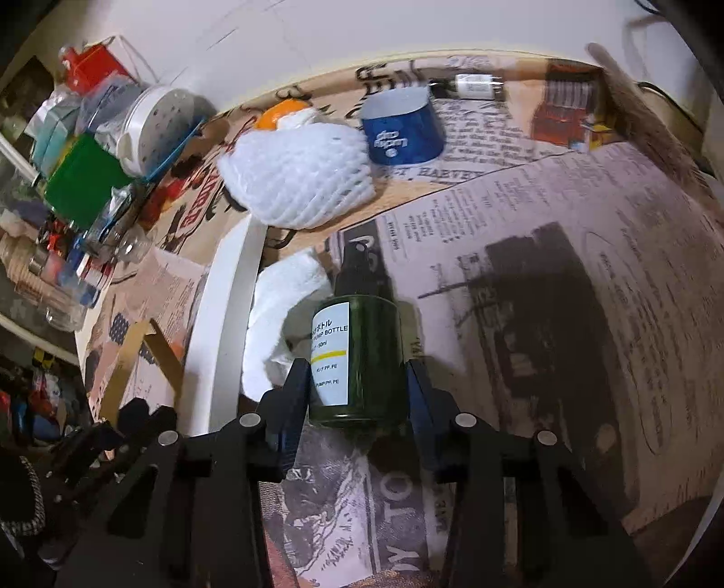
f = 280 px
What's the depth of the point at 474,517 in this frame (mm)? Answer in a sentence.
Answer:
The camera is separated from the point at 474,517 by 42 millimeters.
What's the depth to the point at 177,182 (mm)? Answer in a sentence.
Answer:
The distance from the camera to the point at 177,182 is 393 millimeters.
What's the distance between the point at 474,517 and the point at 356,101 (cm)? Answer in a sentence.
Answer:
The segment joining the point at 474,517 and the point at 356,101 has a length of 38.1 centimeters.
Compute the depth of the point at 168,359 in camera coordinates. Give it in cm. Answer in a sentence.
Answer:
Measured from the camera, the point at 168,359 is 13.7 centimeters away.
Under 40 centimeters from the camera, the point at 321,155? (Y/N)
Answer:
Y
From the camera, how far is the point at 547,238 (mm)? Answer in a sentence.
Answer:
The point at 547,238 lies at roughly 127 millimeters from the camera.
